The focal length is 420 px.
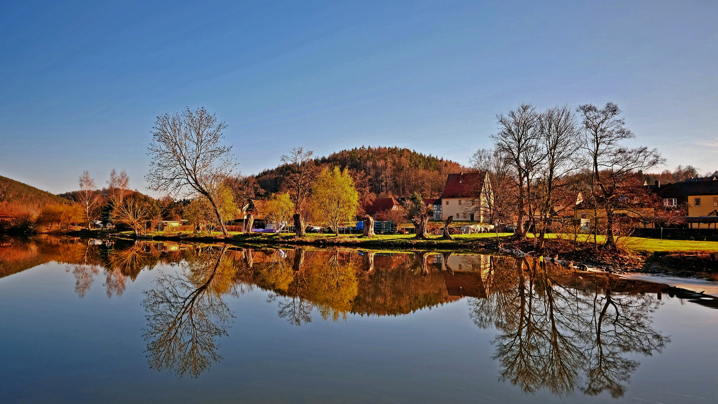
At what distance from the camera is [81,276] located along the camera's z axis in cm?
1662

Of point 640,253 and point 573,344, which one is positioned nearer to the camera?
point 573,344

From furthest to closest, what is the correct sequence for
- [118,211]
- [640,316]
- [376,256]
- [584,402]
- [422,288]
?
[118,211]
[376,256]
[422,288]
[640,316]
[584,402]

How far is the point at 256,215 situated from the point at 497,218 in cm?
4108

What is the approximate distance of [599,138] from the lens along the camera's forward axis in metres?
20.8

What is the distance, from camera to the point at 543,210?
87.5ft

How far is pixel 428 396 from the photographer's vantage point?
569 centimetres

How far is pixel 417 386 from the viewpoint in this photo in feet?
19.7

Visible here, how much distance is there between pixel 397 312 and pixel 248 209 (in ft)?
193

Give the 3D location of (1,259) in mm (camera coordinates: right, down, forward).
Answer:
(-19505, 3123, 23371)

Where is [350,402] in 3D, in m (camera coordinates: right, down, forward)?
(-0.11, 2.58, 5.40)

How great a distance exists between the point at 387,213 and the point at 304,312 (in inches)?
1778

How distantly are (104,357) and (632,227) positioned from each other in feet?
74.0

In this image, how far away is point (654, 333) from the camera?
8.77 meters

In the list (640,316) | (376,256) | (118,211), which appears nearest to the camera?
(640,316)

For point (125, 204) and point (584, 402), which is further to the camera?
point (125, 204)

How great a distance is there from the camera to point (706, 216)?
40.8 metres

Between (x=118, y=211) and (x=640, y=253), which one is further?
(x=118, y=211)

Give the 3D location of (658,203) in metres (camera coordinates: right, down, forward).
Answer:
(14.73, 0.09, 20.05)

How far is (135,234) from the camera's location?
4496cm

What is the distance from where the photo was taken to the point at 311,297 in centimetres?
1251

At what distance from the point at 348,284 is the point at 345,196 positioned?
22.6m

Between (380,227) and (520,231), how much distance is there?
59.2ft
